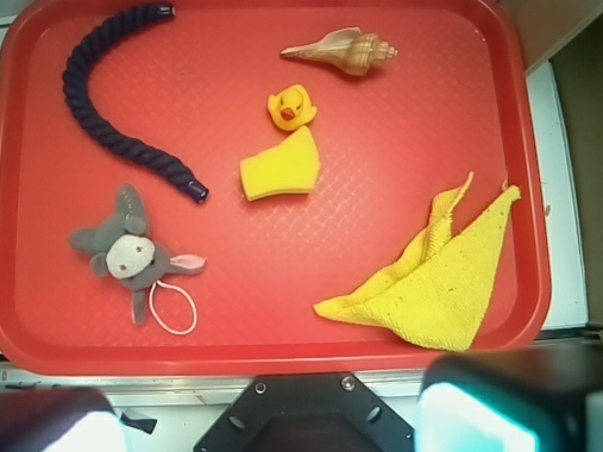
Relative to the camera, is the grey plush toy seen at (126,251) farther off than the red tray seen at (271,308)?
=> No
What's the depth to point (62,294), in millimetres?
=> 267 millimetres
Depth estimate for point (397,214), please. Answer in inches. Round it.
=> 12 inches
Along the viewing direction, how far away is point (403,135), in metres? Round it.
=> 0.30 metres
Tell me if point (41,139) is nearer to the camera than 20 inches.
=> Yes
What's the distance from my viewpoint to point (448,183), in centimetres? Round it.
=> 30 centimetres
